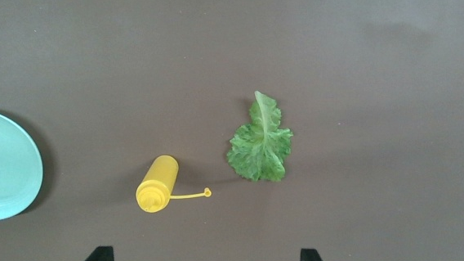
<question>If things can only be pushed rightward in the camera's view, which of the yellow squeeze bottle @ (155, 190) or the green lettuce leaf @ (258, 153) should be pushed to widen the gap between them?</question>
<answer>the green lettuce leaf</answer>
<question>Panning which way, left or right, would be sensible if you want the yellow squeeze bottle @ (155, 190) centred in the shot?</question>
<answer>left</answer>
<question>In an image editor, if I drag the green lettuce leaf @ (258, 153) horizontally until it overlaps the gripper, which direction, left or right, do I drag?</question>
<answer>left</answer>
